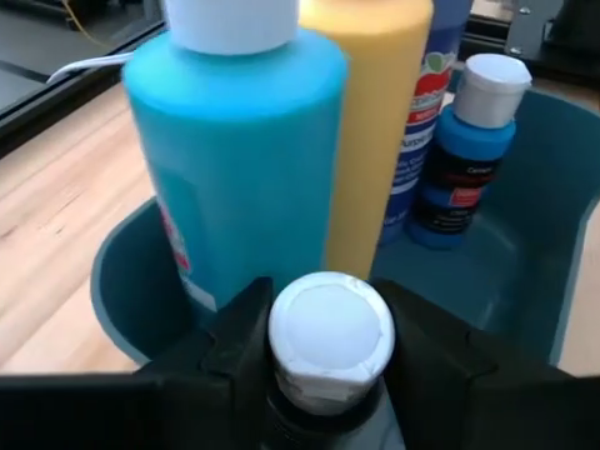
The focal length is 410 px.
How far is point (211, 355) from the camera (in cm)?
6.5
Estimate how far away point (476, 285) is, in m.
0.21
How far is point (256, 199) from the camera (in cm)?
8.7
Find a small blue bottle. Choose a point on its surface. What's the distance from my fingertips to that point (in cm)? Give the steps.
Where the fingertips would meet: pixel (324, 299), depth ~ 11.0 cm
Small blue bottle: pixel (476, 129), depth ~ 17.9 cm
Forward = object depth - fingertip depth = 17.9 - 11.0 = 6.9 cm
Right of the fingertips ~ 7.4 cm
Down from the fingertips ~ -6.3 cm
Total distance = sqrt(forward**2 + right**2 + down**2) = sqrt(6.9**2 + 7.4**2 + (-6.3)**2) = 11.9 cm
